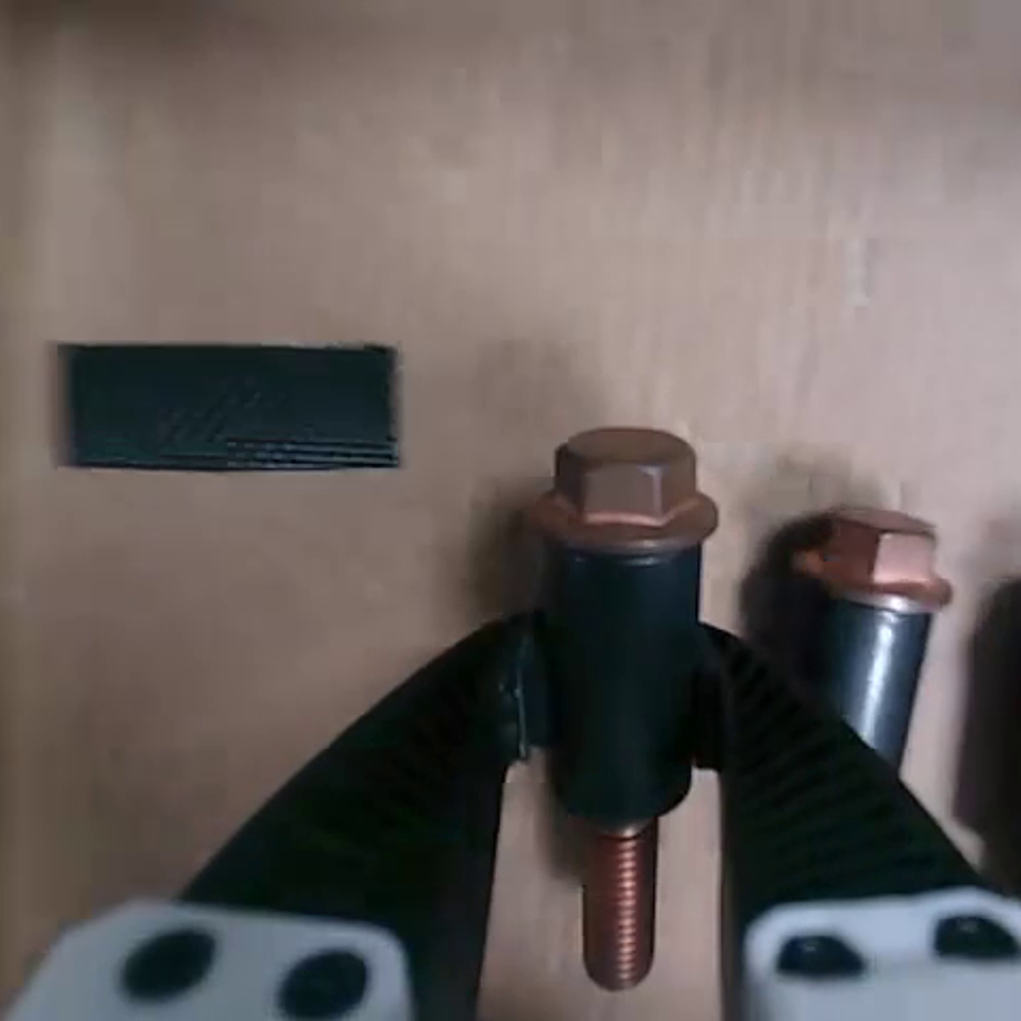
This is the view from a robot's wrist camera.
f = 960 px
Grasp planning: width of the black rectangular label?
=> 0.018m
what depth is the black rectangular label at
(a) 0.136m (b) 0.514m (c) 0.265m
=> (a) 0.136m
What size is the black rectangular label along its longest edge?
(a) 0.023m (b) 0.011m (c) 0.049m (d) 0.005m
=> (c) 0.049m
